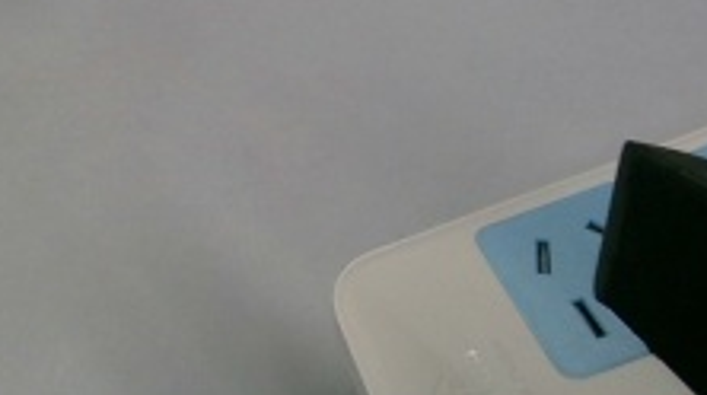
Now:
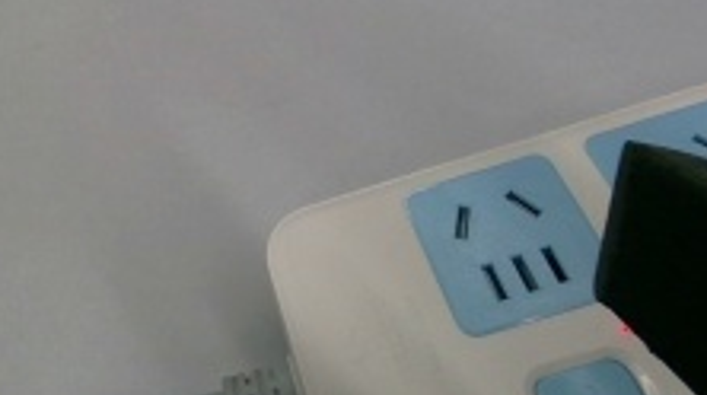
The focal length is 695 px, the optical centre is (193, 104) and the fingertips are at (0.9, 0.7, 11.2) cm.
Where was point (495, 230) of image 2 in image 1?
[580, 264]
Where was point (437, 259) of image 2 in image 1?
[521, 297]
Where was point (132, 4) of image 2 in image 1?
[163, 78]
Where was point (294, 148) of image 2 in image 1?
[343, 203]
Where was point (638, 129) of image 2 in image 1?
out of view
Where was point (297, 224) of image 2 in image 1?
[362, 270]
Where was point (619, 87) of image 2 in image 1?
[678, 115]
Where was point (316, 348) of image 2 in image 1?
out of view
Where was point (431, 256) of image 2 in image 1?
[513, 294]
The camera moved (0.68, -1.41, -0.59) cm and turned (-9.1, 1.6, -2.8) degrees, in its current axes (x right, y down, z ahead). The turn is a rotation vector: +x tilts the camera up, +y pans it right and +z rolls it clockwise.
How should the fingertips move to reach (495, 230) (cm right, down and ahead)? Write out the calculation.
Same point in image 1: (580, 264)
Lens distortion: small
Corrected for the turn = (580, 264) rotated by (9.1, -1.6, 2.8) degrees = (540, 167)
Shift in y = 167 - 230 = -63 px
Pixels from centre = 167 - 104 = 63 px
Depth = (focal length * move down - pixels from centre * move ahead) / shift = (695 * (-1.41) - 63 * (-0.59)) / (-63) = (-979.95 - (-37.17)) / (-63) = -942.78 / (-63) = 15.0 cm
Right of the camera = (x - centre x) * depth / focal length = (495 - 193) * 15.0 / 695 = 6.5 cm
Down from the camera = (y - centre y) * depth / focal length = (230 - 104) * 15.0 / 695 = 2.7 cm
Offset = (right, down, depth) - fingertips = (6.5, 2.7, 15.0) - (0.9, 0.7, 11.2) = (5.6, 2.0, 3.8) cm
Between the fingers? no
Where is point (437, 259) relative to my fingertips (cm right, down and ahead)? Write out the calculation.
Same point in image 1: (521, 297)
Lens distortion: small
Corrected for the turn = (521, 297) rotated by (9.1, -1.6, 2.8) degrees = (481, 195)
Shift in y = 195 - 259 = -64 px
Pixels from centre = 195 - 104 = 91 px
Depth = (focal length * move down - pixels from centre * move ahead) / shift = (695 * (-1.41) - 91 * (-0.59)) / (-64) = (-979.95 - (-53.69)) / (-64) = -926.26 / (-64) = 14.5 cm
Right of the camera = (x - centre x) * depth / focal length = (437 - 193) * 14.5 / 695 = 5.1 cm
Down from the camera = (y - centre y) * depth / focal length = (259 - 104) * 14.5 / 695 = 3.2 cm
Offset = (right, down, depth) - fingertips = (5.1, 3.2, 14.5) - (0.9, 0.7, 11.2) = (4.2, 2.5, 3.3) cm
Between the fingers? no
